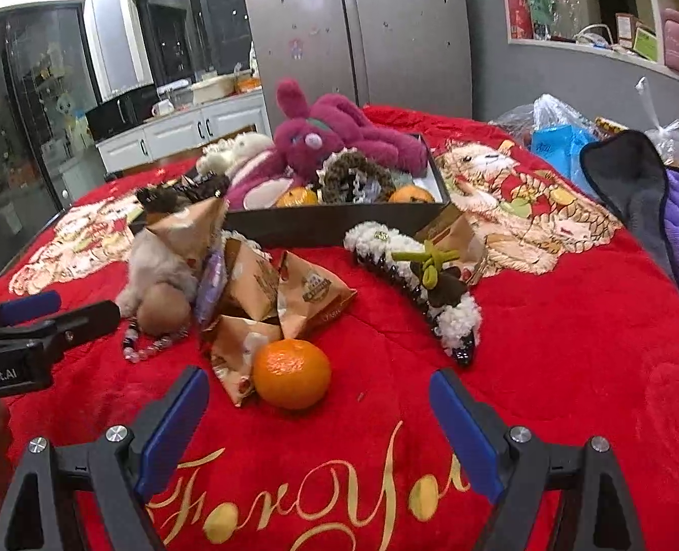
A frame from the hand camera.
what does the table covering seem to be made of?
It looks like a soft, plush fabric.
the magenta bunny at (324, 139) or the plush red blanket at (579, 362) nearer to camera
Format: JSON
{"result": "plush red blanket"}
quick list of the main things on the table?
plush toys, oranges, wrapped snacks, dark tray, fuzzy hair accessories
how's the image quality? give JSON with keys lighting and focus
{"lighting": "indoor, adequately lit", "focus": "slightly soft"}
